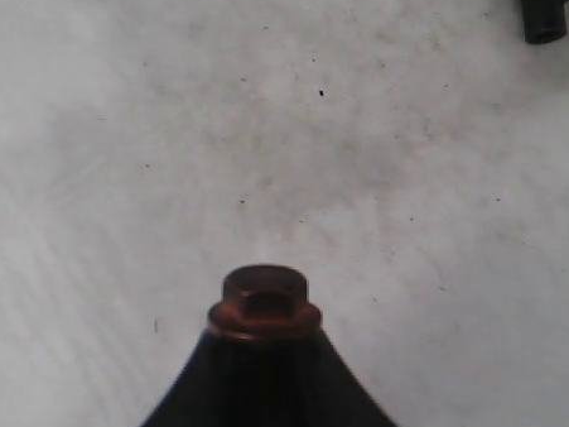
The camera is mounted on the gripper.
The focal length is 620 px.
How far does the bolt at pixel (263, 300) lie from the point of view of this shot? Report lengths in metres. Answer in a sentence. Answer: The z-distance from the camera to the bolt at pixel (263, 300) is 0.105 m.
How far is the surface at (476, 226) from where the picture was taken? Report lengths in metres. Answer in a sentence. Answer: From the viewpoint of this photo, the surface at (476, 226) is 0.289 m away.
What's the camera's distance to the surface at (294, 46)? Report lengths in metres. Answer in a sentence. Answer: The depth of the surface at (294, 46) is 0.291 m.
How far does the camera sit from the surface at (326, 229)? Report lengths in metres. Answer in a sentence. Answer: The surface at (326, 229) appears at a camera distance of 0.282 m.
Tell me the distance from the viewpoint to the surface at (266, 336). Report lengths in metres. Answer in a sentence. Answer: In camera coordinates, the surface at (266, 336) has a depth of 0.102 m.
